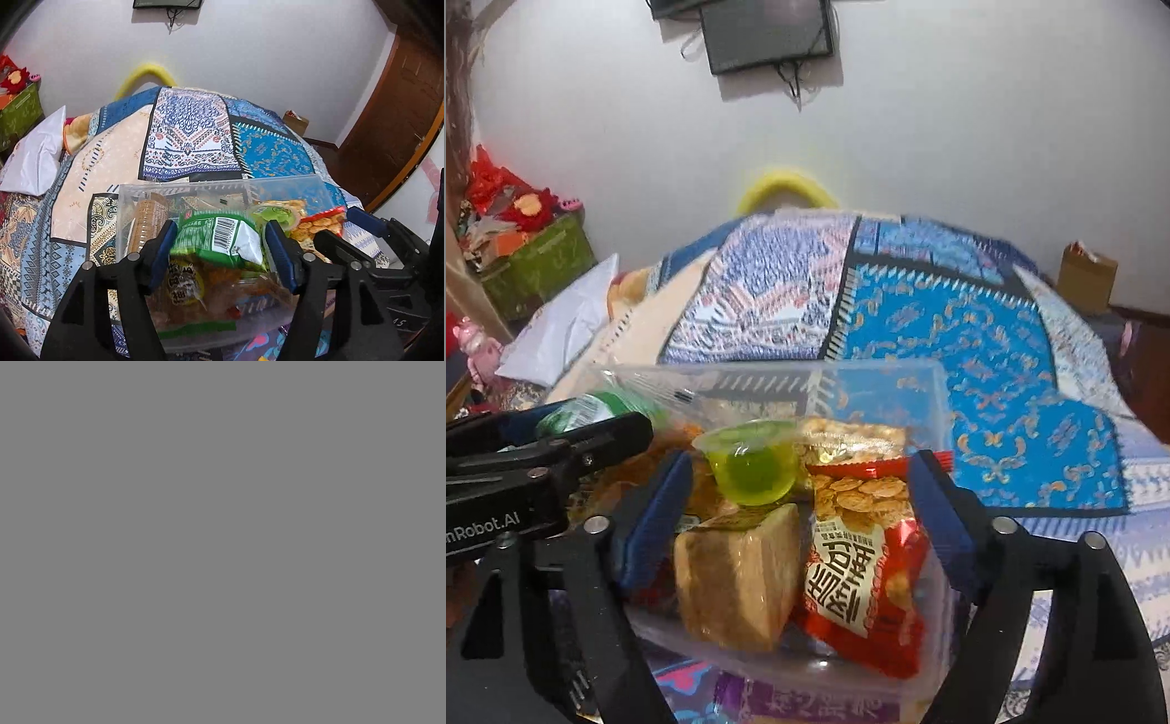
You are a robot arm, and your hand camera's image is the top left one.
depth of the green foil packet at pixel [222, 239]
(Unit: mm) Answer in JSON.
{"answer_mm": 101}

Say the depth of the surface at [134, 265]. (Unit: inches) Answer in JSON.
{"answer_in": 2.6}

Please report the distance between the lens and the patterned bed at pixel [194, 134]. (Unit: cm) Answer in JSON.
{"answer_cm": 32.1}

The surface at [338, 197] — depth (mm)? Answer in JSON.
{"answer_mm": 328}

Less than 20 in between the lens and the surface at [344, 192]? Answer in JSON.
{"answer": true}

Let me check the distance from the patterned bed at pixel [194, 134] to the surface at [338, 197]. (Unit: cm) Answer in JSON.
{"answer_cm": 34.8}

